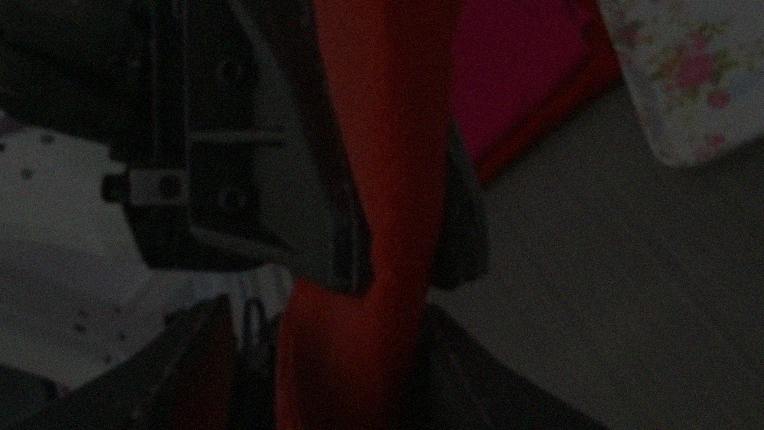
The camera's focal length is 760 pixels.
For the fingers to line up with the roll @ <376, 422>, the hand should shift 1.1 cm to the right.
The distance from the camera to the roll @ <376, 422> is 12.5 cm.
